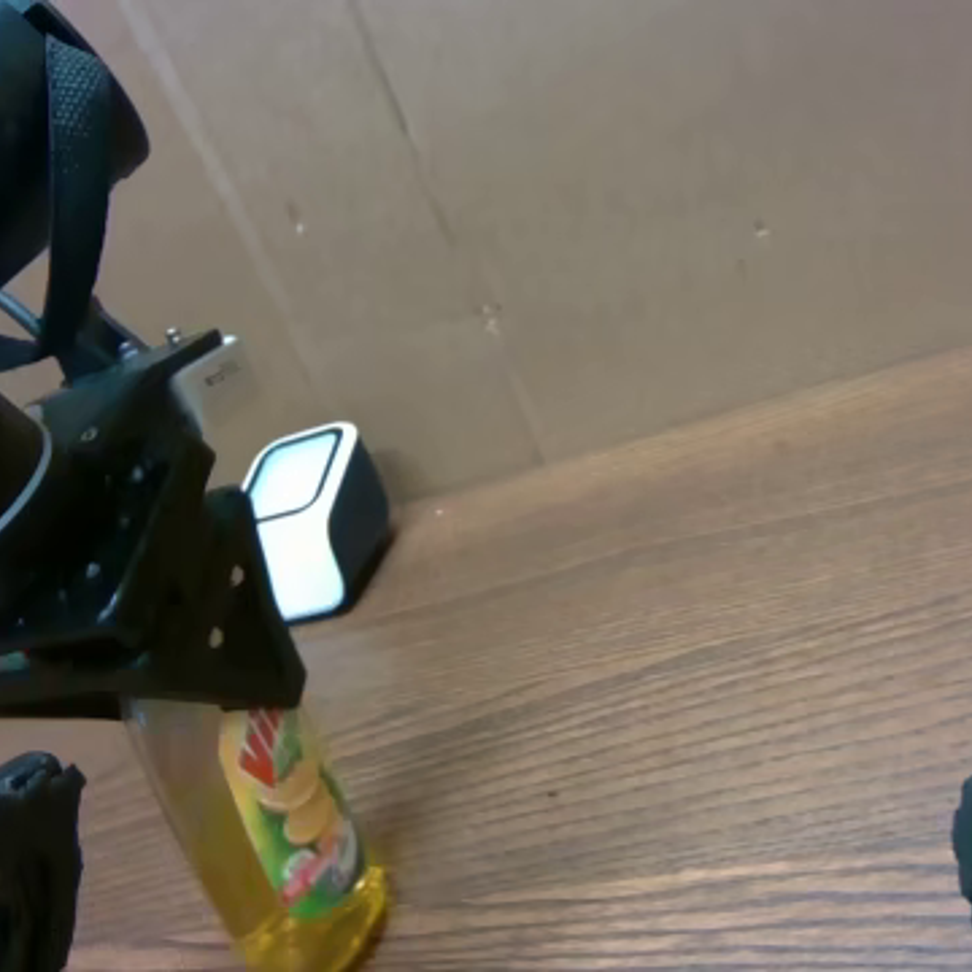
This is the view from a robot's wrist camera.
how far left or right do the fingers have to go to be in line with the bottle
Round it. 9cm to the left
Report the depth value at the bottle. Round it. 28cm
